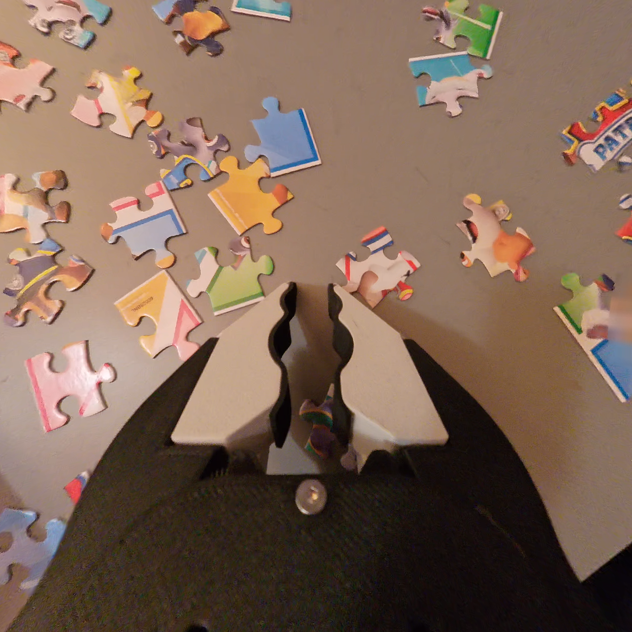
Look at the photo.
pixel (436, 297) distance from lens: 6.1in
distance between pixel (497, 273) and pixel (7, 118): 12.1in
pixel (7, 118) z distance from camera: 6.3in
viewer distance to pixel (364, 143): 6.4in
distance from camera to pixel (259, 367): 3.3in
estimated depth of pixel (113, 182): 6.2in
